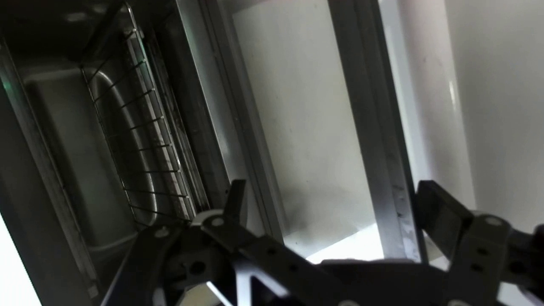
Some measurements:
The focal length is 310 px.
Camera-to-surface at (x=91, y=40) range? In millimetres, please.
335
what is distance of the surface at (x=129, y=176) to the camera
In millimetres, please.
450
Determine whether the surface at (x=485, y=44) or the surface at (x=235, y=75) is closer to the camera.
surface at (x=485, y=44)
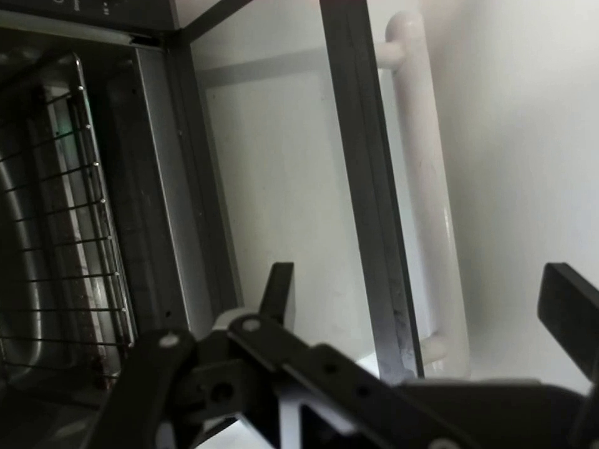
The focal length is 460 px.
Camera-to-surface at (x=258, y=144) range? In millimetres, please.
341
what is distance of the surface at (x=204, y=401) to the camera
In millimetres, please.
114
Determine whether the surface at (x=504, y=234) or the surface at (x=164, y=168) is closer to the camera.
surface at (x=504, y=234)
